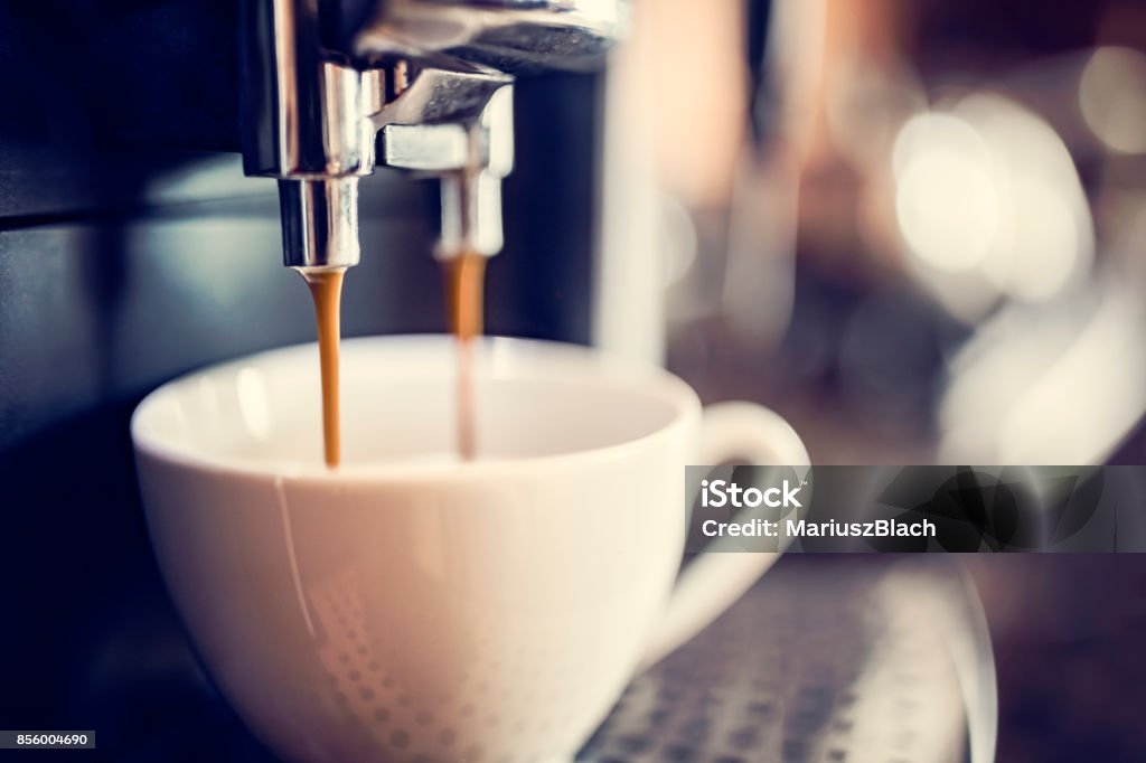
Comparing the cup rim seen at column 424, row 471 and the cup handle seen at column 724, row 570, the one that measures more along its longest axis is the cup rim.
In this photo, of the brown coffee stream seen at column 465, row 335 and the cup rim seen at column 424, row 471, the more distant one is the brown coffee stream.
